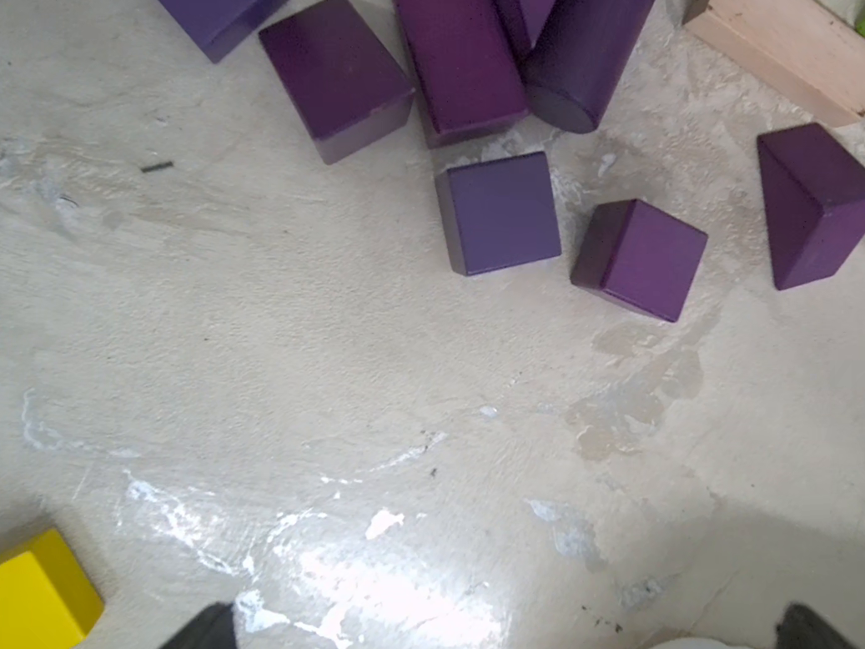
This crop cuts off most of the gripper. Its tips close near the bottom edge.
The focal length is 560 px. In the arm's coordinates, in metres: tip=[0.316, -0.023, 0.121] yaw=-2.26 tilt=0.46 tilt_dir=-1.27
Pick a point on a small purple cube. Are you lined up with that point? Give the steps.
Small purple cube: at (639, 259)
Going straight down, the gripper lands at: (431, 438)
Error right in the picture ≈ 0.063 m
Error up in the picture ≈ 0.059 m
Picture right, in the arm's axes = (cos(yaw), sin(yaw)) = (cos(-2.26), sin(-2.26)) = (-0.636, -0.772)
Picture up, in the arm's axes = (-sin(yaw), cos(yaw)) = (0.772, -0.636)
Move = error right × picture right + error up × picture up = 0.063 × (-0.636, -0.772) + 0.059 × (0.772, -0.636) = (0.005, -0.086) m
New position = tip + move = (0.316, -0.023) + (0.005, -0.086) = (0.321, -0.109) m
Distance to move = √(0.005² + (-0.086)²) = 0.086 m
Lined up (within 0.02 m)? 0.086 ≥ 0.02, so no
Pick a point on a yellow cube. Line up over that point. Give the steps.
Yellow cube: at (16, 610)
Going straight down, the gripper lands at: (431, 438)
Error right in the picture ≈ -0.118 m
Error up in the picture ≈ -0.034 m
Picture right, in the arm's axes = (cos(yaw), sin(yaw)) = (cos(-2.26), sin(-2.26)) = (-0.636, -0.772)
Picture up, in the arm's axes = (-sin(yaw), cos(yaw)) = (0.772, -0.636)
Move = error right × picture right + error up × picture up = -0.118 × (-0.636, -0.772) + (-0.034) × (0.772, -0.636) = (0.049, 0.113) m
New position = tip + move = (0.316, -0.023) + (0.049, 0.113) = (0.365, 0.090) m
Distance to move = √(0.049² + 0.113²) = 0.123 m
Already lined up (within 0.02 m)? 0.123 ≥ 0.02, so no
